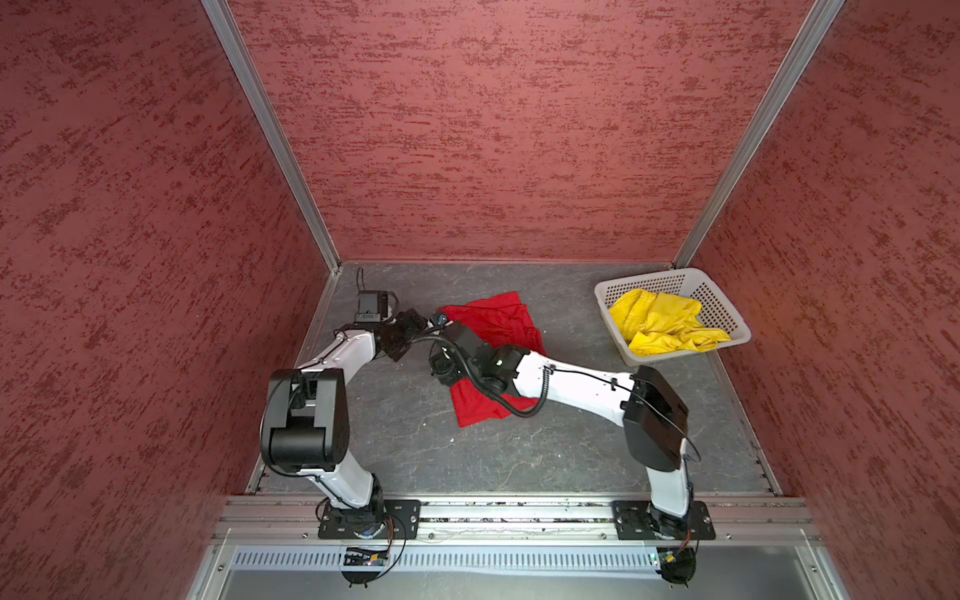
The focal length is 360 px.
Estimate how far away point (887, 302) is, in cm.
62.4
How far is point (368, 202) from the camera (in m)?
1.09
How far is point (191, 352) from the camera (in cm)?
67.5
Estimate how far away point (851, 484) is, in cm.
68.1
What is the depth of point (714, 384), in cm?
96.8
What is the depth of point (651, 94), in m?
0.85
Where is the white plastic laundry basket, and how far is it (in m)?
(692, 285), 1.094 m
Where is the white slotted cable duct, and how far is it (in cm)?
(250, 558), 71.2 cm
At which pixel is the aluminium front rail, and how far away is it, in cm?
(771, 522), 76.9 cm
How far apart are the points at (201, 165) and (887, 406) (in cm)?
131.9
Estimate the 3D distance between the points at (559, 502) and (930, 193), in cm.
84.0
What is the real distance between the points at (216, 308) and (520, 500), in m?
0.75
